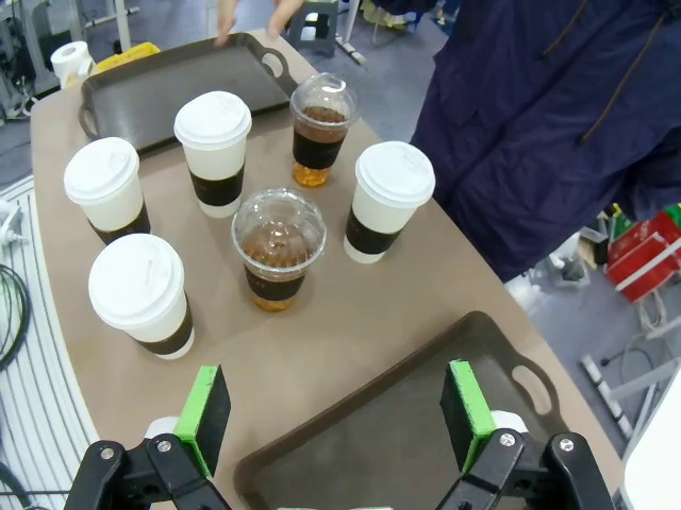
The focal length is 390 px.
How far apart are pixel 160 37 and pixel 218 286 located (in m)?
2.553

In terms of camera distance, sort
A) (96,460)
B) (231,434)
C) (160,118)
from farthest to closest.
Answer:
(160,118), (231,434), (96,460)

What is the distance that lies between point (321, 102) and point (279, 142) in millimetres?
194

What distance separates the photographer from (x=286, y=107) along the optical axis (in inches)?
25.76

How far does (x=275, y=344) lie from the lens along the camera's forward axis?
458 millimetres

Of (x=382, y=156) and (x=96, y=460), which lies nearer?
(x=96, y=460)

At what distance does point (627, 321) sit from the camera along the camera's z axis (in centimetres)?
181.0

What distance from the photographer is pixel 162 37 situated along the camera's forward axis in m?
2.134

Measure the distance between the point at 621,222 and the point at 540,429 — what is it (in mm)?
2178

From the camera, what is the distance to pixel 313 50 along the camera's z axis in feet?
7.294

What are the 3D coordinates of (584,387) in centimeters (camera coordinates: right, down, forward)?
(118.3, 59.6, 154.7)

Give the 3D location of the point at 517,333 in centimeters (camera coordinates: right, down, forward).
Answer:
(26.4, 10.2, 53.0)

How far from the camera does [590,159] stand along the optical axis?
42.7 cm

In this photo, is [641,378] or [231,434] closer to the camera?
[231,434]

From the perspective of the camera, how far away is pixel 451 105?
1.878 feet

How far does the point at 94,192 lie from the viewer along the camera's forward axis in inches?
12.86

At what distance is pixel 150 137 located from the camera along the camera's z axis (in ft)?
1.889

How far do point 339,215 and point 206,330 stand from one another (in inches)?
10.05

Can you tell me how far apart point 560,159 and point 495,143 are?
0.113 meters

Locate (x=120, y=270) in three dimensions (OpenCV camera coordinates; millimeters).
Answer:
(-187, 5, 291)

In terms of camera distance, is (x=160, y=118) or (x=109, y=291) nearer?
(x=109, y=291)

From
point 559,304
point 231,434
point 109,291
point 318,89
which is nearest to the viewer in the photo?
point 109,291

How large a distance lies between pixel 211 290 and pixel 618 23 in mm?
610
